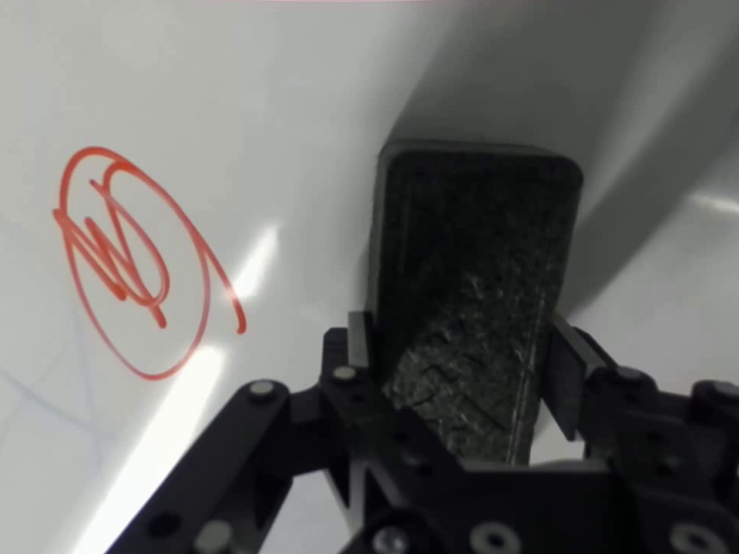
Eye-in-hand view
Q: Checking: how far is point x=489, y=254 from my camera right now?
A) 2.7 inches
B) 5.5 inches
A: B) 5.5 inches
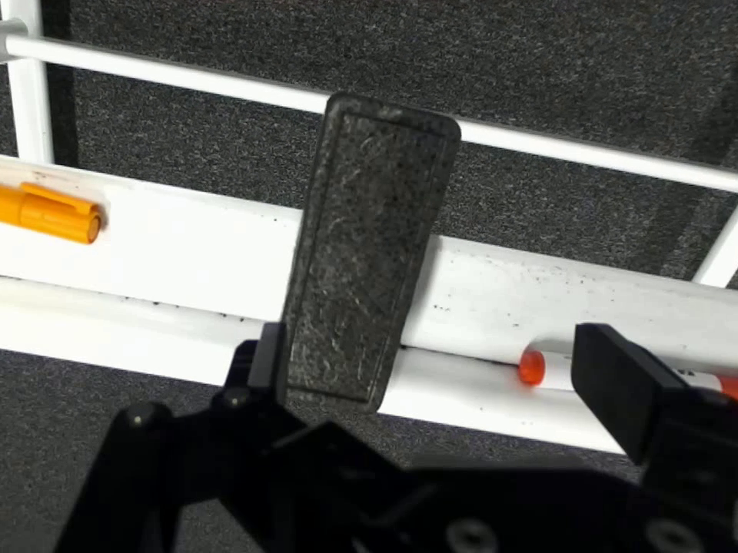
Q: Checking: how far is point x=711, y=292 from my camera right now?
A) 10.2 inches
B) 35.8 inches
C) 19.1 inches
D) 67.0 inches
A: A) 10.2 inches
